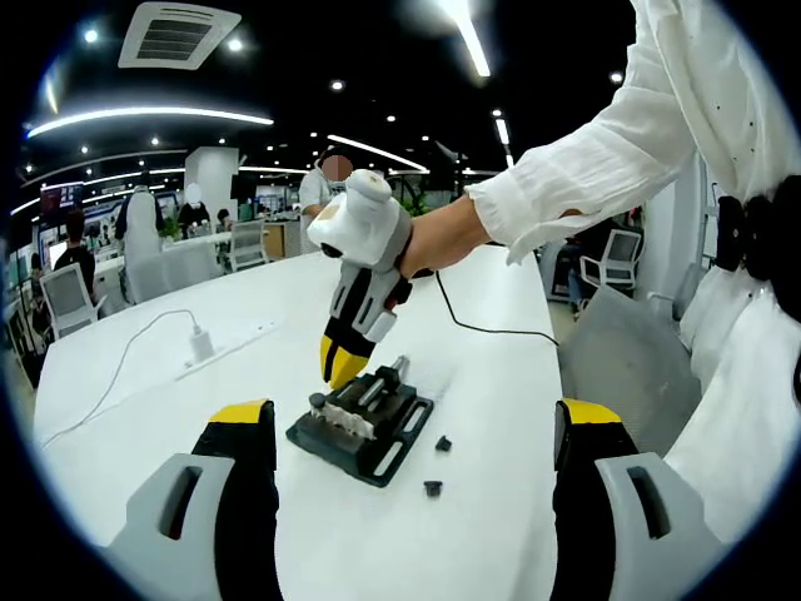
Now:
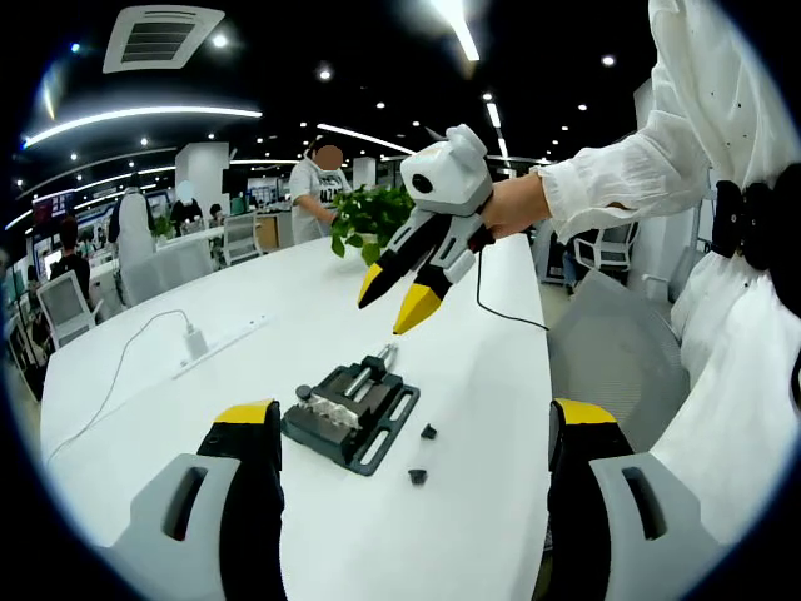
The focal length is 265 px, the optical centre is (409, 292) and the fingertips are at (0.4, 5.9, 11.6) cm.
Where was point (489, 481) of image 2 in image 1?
[505, 493]
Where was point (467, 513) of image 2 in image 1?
[483, 526]
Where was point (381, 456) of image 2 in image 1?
[395, 467]
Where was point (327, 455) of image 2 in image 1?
[340, 465]
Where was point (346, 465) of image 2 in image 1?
[359, 475]
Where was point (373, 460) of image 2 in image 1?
[387, 471]
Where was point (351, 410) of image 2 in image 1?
[365, 419]
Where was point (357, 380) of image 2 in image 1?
[370, 389]
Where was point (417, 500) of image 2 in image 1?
[432, 512]
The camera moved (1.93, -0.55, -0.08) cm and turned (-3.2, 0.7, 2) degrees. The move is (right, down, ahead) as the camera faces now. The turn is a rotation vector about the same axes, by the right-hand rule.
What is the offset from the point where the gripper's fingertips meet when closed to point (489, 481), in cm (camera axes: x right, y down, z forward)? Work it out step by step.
In image 1: (505, 493)
Lens distortion: too large to triangulate
Estimated depth ≈ 21.4 cm
Right of the camera ≈ 8.4 cm
Down from the camera ≈ 19.7 cm
From the fingertips = (right, down, depth) - fingertips = (8.4, 19.7, 21.4) - (0.4, 5.9, 11.6) = (8.0, 13.8, 9.8) cm
Is that point where the fingertips would close? no
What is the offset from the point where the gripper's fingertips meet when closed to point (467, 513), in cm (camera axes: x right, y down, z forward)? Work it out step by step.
In image 1: (483, 526)
Lens distortion: too large to triangulate
Estimated depth ≈ 18.0 cm
Right of the camera ≈ 5.5 cm
Down from the camera ≈ 21.0 cm
From the fingertips = (right, down, depth) - fingertips = (5.5, 21.0, 18.0) - (0.4, 5.9, 11.6) = (5.1, 15.1, 6.4) cm
Is that point where the fingertips would close? no
